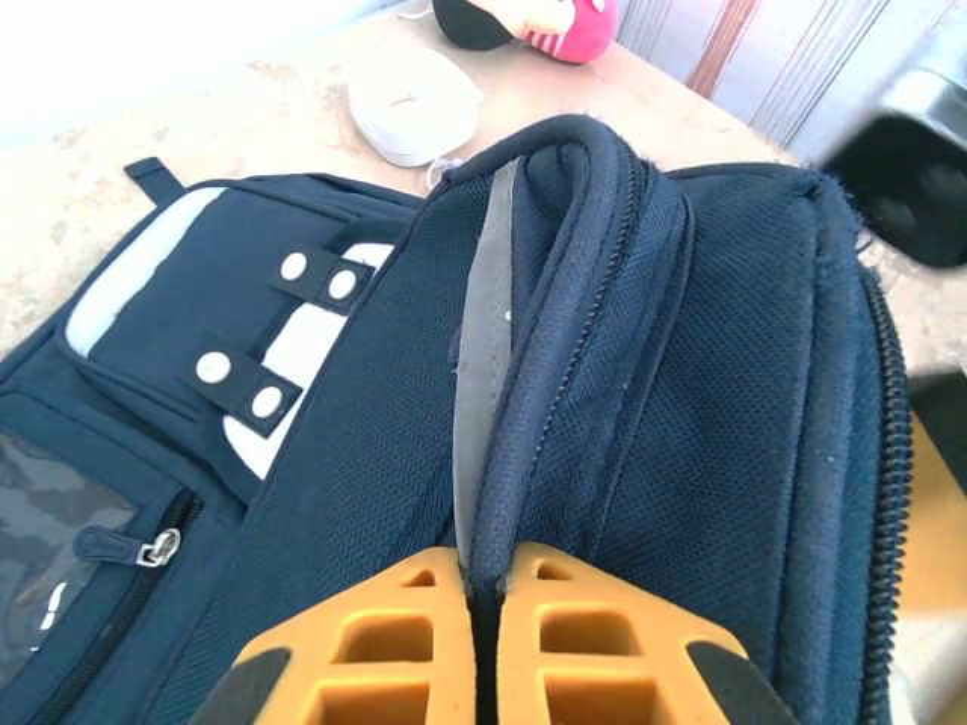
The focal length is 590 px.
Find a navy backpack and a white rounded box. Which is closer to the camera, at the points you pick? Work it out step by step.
Navy backpack: at (712, 378), depth ≈ 10.1 cm
White rounded box: at (410, 104), depth ≈ 47.9 cm
Compare the depths: 10.1 < 47.9
Answer: navy backpack
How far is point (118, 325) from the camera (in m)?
0.322
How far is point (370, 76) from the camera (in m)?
0.486
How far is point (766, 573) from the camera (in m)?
0.082
